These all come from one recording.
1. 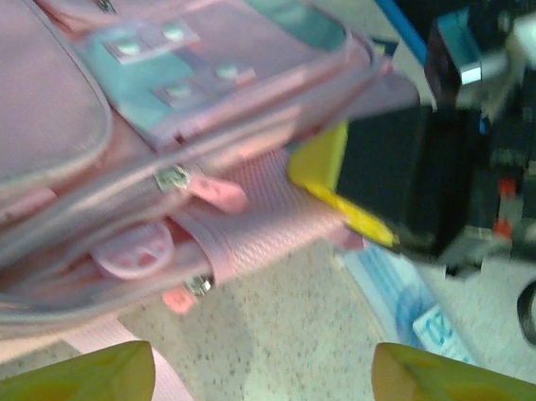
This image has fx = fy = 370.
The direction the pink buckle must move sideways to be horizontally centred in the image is right.
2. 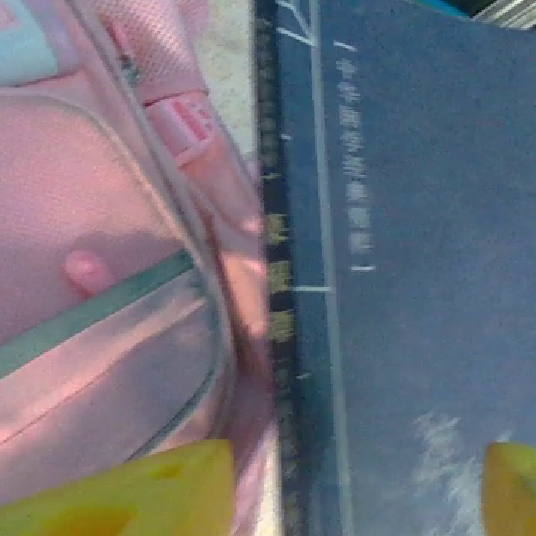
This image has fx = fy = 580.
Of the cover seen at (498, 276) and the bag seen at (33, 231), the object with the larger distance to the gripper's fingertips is the bag.
